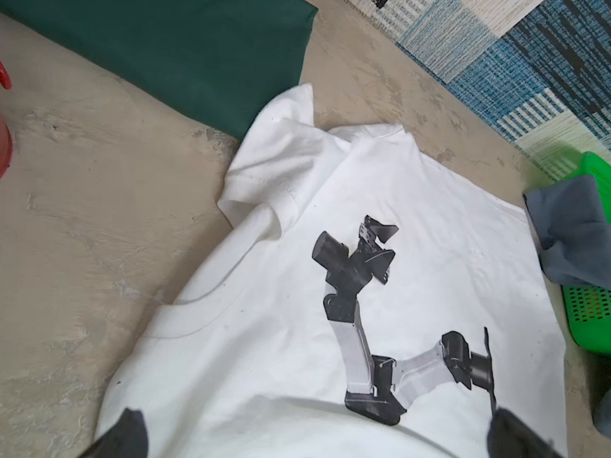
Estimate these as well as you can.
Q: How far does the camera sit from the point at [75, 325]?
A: 259 mm
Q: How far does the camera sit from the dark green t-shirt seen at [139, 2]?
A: 339 mm
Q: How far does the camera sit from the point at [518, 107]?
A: 680 mm
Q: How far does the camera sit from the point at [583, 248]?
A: 584 mm
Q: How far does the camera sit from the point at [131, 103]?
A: 332 mm
